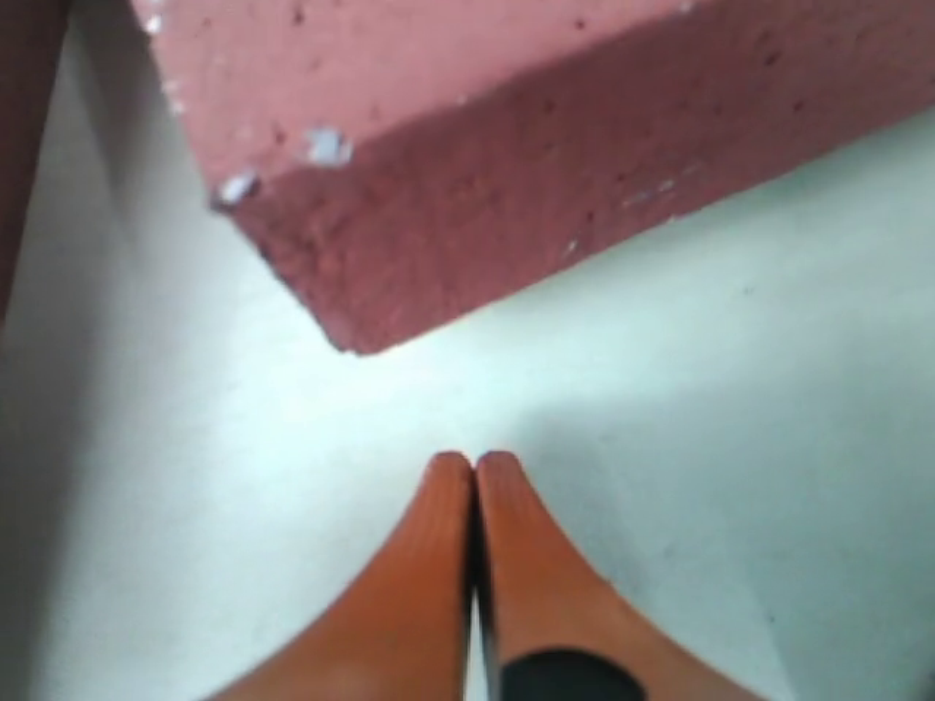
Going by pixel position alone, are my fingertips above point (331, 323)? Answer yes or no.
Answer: No.
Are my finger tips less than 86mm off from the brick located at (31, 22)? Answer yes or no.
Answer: No.
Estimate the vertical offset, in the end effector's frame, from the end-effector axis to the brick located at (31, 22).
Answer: Up by 76mm.
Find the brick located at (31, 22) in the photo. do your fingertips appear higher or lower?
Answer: Lower.
